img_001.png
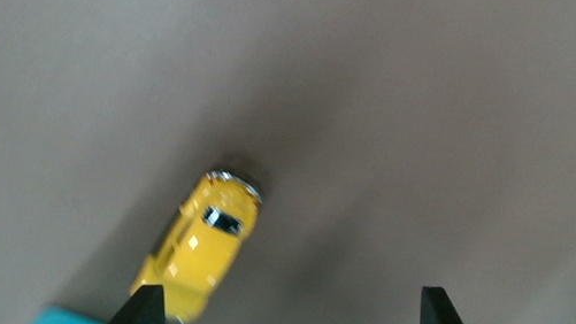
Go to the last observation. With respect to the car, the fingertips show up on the right side of the frame.
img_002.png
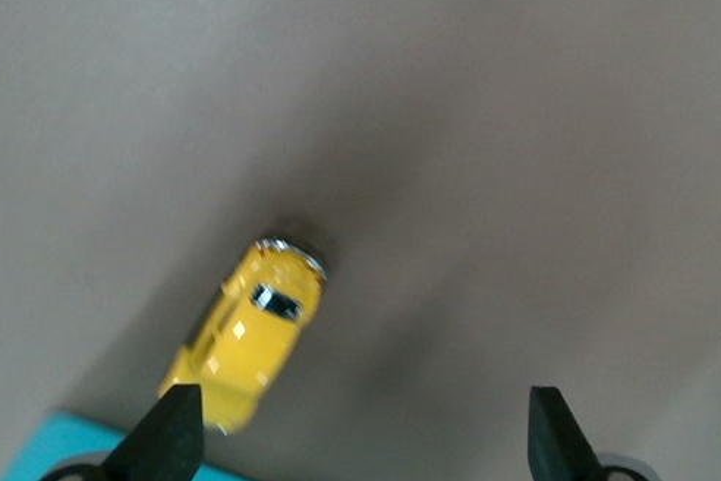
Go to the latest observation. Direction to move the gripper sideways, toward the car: left.
